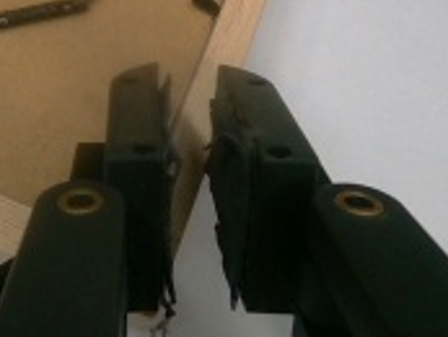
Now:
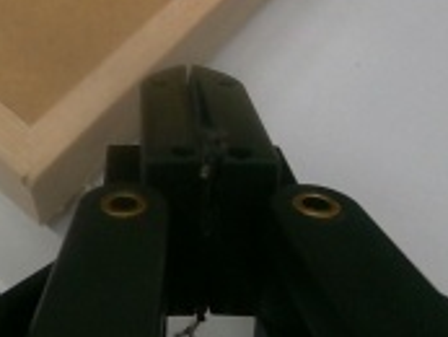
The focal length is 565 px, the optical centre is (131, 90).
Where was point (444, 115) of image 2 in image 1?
out of view
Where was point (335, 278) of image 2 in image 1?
on the gripper
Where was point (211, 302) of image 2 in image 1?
on the gripper
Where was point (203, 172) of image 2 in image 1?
on the gripper
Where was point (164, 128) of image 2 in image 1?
on the gripper
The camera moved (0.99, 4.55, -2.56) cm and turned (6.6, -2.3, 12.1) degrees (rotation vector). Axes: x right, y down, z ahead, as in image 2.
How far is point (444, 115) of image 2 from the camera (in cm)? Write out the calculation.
Match in image 1: out of view, so can't triangulate
Depth ≈ 15.2 cm
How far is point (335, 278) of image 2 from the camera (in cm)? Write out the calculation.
Match in image 1: it moves with the camera, so can't triangulate
Depth ≈ 5.5 cm
